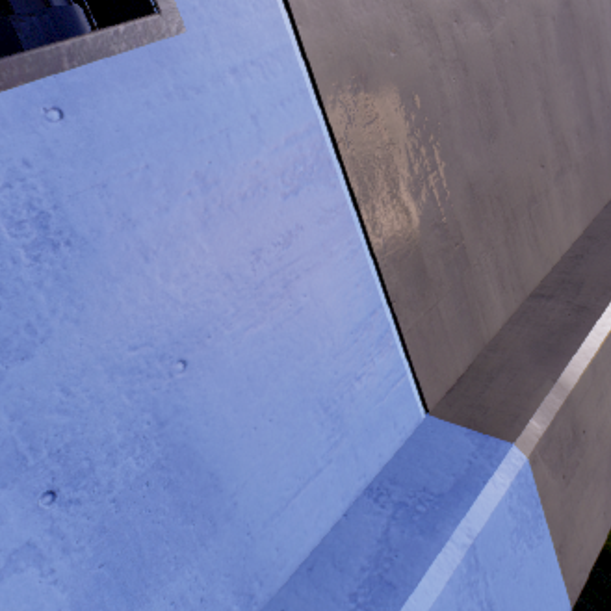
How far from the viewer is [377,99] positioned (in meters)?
2.42

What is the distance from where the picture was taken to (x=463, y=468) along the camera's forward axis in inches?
101

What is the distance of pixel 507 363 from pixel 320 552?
1.24 metres

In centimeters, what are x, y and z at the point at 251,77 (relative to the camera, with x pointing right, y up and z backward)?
(-19, 81, -201)

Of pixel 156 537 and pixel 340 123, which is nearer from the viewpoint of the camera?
pixel 156 537

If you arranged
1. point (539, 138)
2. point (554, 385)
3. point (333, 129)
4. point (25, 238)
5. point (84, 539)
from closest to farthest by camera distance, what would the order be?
point (25, 238) → point (84, 539) → point (333, 129) → point (554, 385) → point (539, 138)

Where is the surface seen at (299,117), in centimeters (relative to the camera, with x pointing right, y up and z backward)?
(-2, 72, -217)

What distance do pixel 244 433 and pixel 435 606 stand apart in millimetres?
867

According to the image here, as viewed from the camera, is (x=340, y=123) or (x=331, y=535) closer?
(x=340, y=123)

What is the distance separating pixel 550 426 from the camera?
105 inches

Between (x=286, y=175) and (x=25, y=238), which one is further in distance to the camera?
(x=286, y=175)

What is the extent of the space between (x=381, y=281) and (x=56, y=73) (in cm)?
152

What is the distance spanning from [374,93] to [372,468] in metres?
1.60

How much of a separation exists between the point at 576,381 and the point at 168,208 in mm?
2023

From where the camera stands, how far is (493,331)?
10.5 feet

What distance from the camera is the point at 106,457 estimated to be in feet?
6.28

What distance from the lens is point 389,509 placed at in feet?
8.34

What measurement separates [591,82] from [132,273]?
11.0ft

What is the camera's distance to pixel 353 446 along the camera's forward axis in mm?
2603

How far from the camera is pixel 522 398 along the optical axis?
2762 mm

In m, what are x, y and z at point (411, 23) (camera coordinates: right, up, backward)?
(0.48, 1.28, -2.49)

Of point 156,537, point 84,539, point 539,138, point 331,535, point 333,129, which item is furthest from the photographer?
point 539,138

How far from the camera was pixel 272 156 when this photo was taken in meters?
2.12
